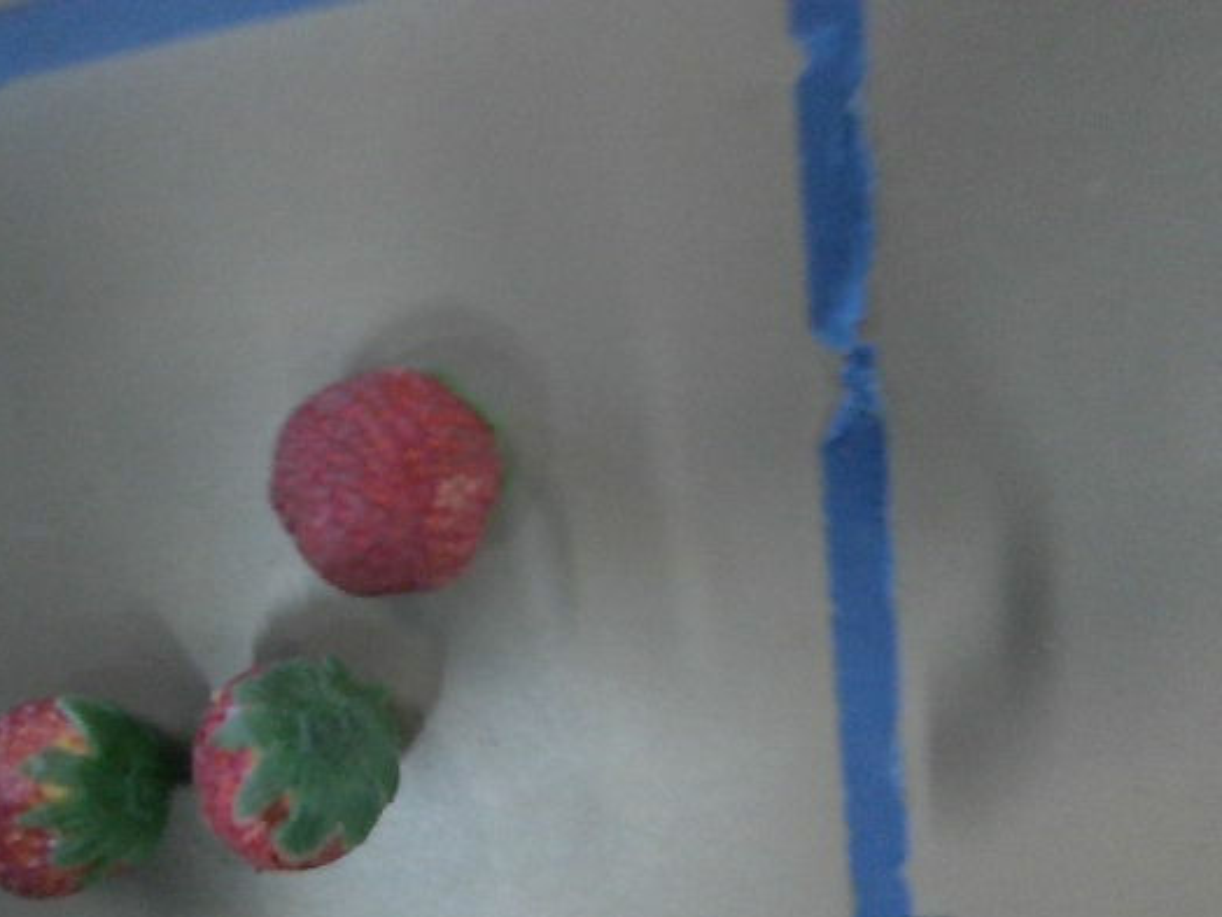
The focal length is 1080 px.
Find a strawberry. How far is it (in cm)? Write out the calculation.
Position in the image: (385, 488)
Opposite edges: (271, 481), (500, 481)
Size in pixels = 500 - 271 = 229 px
Real size ≈ 3.1 cm
Distance = focal length * real size / size in pixels = 1080 * 3.1 / 229 = 14.6 cm
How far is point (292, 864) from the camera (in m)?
0.153
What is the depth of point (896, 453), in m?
0.158
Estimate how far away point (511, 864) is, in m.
0.180
